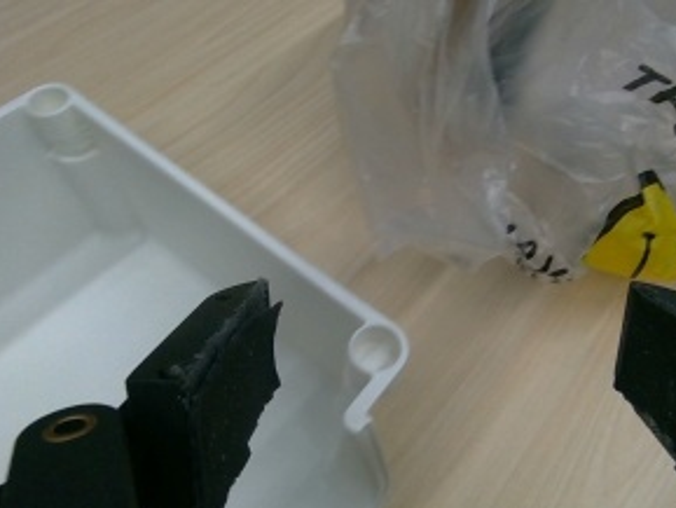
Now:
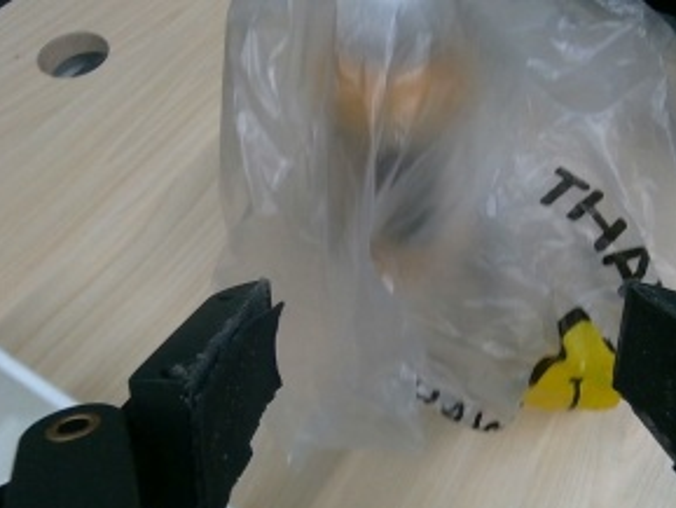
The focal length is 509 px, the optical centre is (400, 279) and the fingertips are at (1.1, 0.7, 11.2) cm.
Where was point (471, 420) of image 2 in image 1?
[541, 262]
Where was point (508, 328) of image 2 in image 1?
[594, 162]
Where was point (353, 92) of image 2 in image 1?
out of view
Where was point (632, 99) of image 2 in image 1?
out of view
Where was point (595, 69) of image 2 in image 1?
out of view
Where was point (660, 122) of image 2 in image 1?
out of view
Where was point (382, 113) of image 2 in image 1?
out of view
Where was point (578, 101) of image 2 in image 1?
[666, 10]
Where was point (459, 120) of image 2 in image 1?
out of view
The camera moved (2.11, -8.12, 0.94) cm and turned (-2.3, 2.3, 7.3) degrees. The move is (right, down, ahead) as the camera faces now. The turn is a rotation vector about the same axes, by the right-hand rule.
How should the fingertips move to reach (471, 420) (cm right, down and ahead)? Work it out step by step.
In image 1: (541, 262)
Lens distortion: small
Without the rotation = (541, 262) rotated by (2.3, -2.3, -7.3) degrees = (515, 225)
Disparity in y = 225 - 420 = -195 px
Pixels from centre = 225 - 279 = -54 px
Depth = (focal length * move down - pixels from centre * move ahead) / disparity = (509 * (-8.12) - (-54) * 0.94) / (-195) = (-4133.08 - (-50.76)) / (-195) = -4082.32 / (-195) = 20.9 cm
Right of the camera = (x - centre x) * depth / focal length = (471 - 400) * 20.9 / 509 = 2.9 cm
Down from the camera = (y - centre y) * depth / focal length = (420 - 279) * 20.9 / 509 = 5.8 cm
Offset = (right, down, depth) - fingertips = (2.9, 5.8, 20.9) - (1.1, 0.7, 11.2) = (1.8, 5.1, 9.7) cm
If I closed now, would that point be between the fingertips? no
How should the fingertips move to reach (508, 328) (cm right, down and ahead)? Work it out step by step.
In image 1: (594, 162)
Lens distortion: small
Without the rotation = (594, 162) rotated by (2.3, -2.3, -7.3) degrees = (555, 120)
Disparity in y = 120 - 328 = -208 px
Pixels from centre = 120 - 279 = -159 px
Depth = (focal length * move down - pixels from centre * move ahead) / disparity = (509 * (-8.12) - (-159) * 0.94) / (-208) = (-4133.08 - (-149.46)) / (-208) = -3983.62 / (-208) = 19.2 cm
Right of the camera = (x - centre x) * depth / focal length = (508 - 400) * 19.2 / 509 = 4.1 cm
Down from the camera = (y - centre y) * depth / focal length = (328 - 279) * 19.2 / 509 = 1.8 cm
Offset = (right, down, depth) - fingertips = (4.1, 1.8, 19.2) - (1.1, 0.7, 11.2) = (3.0, 1.1, 8.0) cm
If I closed now, would that point be between the fingertips? no
